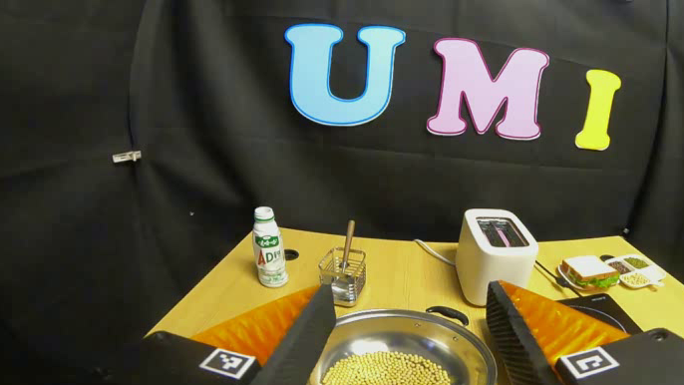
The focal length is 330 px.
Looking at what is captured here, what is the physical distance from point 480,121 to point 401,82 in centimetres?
26.1

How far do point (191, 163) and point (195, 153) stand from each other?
38 millimetres

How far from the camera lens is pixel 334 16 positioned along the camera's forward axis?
79.4 centimetres

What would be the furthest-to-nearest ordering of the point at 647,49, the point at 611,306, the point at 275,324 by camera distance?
1. the point at 647,49
2. the point at 611,306
3. the point at 275,324

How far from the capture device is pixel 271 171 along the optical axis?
3.147 feet

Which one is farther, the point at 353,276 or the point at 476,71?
the point at 476,71

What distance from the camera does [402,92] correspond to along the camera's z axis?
847 millimetres

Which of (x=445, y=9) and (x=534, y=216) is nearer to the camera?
(x=445, y=9)

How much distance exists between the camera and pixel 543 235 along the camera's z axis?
0.942 m

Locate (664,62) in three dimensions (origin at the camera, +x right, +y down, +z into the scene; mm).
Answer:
(1175, -506, 638)

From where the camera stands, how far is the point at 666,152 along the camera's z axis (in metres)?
0.707

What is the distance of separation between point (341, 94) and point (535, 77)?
581 mm

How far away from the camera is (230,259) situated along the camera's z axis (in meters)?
0.758

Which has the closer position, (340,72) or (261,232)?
(261,232)

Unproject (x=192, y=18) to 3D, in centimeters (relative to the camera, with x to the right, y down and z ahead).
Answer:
(-53.0, -58.9, 82.5)

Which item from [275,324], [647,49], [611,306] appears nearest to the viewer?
[275,324]

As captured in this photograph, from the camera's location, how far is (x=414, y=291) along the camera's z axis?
66.6 centimetres

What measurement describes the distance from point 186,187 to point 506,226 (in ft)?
3.031

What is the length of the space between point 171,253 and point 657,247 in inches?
68.56

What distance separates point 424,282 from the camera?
698mm

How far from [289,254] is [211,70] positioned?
645 mm

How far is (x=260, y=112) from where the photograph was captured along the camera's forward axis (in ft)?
2.970

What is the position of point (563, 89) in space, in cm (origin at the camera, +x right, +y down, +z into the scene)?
(66.4, -34.2, 76.2)
